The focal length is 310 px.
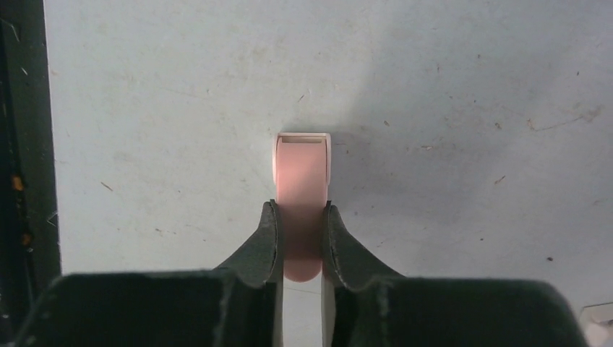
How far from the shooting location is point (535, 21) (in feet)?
0.467

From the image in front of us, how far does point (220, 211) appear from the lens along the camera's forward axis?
18.4 cm

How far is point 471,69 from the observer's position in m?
0.152

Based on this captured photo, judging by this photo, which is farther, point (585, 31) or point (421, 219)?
point (421, 219)

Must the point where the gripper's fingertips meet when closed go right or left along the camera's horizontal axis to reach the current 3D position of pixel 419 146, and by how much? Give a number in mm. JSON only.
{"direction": "right", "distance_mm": 63}

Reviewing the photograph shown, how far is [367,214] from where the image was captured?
0.194 metres

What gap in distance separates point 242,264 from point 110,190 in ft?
0.440

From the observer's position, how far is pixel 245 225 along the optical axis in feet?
0.627

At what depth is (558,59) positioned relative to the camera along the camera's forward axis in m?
0.152

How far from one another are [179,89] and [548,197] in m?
0.227

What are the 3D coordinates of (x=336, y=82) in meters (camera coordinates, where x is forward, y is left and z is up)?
(0.150, -0.013, 0.044)

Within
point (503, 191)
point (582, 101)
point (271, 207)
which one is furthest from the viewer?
point (503, 191)

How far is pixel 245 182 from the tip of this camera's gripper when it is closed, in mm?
44

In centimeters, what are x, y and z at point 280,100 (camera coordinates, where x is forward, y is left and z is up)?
(15.3, 1.4, 3.6)

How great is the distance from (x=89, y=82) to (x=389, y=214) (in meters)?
0.173

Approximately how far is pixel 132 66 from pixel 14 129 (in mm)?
75

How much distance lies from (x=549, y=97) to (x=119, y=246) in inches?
10.26

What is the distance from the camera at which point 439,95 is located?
0.517 feet

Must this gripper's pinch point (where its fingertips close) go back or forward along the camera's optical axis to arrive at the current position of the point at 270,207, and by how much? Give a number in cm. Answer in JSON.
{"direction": "back", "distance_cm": 1.9}

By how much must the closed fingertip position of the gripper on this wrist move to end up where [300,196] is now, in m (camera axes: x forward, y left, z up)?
(-0.013, 0.002, 0.007)

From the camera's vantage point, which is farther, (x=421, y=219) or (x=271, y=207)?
(x=421, y=219)

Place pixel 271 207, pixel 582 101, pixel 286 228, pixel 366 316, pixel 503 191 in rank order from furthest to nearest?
pixel 503 191 → pixel 582 101 → pixel 271 207 → pixel 286 228 → pixel 366 316

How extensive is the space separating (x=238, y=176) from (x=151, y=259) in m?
0.087

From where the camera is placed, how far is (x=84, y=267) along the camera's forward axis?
199 mm

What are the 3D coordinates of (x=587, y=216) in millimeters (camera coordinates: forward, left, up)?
(209, -188, -29)

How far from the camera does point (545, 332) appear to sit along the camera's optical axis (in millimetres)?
31

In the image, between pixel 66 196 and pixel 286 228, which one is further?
pixel 66 196
